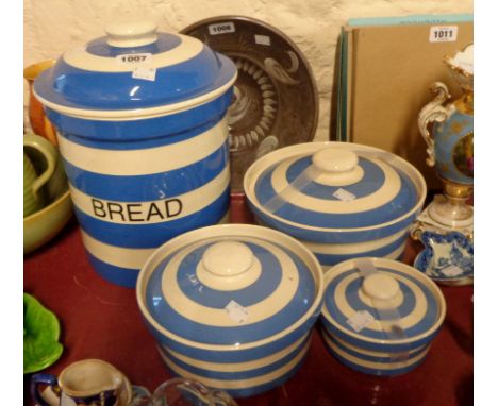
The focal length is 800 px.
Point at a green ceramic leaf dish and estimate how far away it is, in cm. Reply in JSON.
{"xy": [39, 336], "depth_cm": 97.5}
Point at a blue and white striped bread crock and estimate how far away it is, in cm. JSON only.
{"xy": [140, 140], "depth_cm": 93.2}
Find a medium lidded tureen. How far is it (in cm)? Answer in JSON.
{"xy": [232, 305], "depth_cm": 87.3}
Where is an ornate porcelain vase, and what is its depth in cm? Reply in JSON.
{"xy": [452, 142], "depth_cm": 100.5}
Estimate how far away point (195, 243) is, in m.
0.979
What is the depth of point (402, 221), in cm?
97.3
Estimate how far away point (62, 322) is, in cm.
101.1
